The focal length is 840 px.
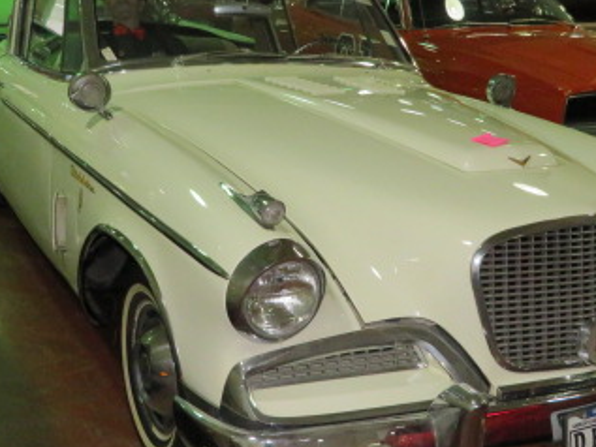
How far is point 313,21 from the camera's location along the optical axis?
3572mm

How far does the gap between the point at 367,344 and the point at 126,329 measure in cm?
91

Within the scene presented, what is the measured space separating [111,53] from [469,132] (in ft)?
4.57

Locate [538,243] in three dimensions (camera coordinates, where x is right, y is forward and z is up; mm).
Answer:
(609, 2086, -50)

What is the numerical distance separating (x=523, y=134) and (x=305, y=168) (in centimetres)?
86

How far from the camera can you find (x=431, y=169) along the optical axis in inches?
91.4

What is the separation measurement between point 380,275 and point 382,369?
0.23 metres

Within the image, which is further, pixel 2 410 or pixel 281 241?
pixel 2 410

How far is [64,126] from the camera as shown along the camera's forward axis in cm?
300

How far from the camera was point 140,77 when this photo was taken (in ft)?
10.2

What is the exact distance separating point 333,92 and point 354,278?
1.15 metres

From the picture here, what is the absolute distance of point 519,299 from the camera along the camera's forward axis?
6.82 ft

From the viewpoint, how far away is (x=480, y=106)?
3.31 meters

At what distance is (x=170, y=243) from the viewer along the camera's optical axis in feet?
7.16

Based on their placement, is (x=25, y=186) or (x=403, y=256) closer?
(x=403, y=256)

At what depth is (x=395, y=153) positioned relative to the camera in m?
2.44

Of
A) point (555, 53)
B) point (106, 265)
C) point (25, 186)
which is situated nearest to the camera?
point (106, 265)

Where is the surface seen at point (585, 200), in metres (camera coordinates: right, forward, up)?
(0.77, 2.19, 0.06)

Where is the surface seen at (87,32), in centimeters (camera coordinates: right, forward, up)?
(-78, 316, 71)

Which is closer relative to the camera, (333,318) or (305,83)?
(333,318)

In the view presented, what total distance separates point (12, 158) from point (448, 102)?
1.93 metres

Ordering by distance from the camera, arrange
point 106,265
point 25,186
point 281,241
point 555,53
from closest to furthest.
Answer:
point 281,241 → point 106,265 → point 25,186 → point 555,53

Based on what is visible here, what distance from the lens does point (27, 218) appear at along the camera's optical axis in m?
3.58
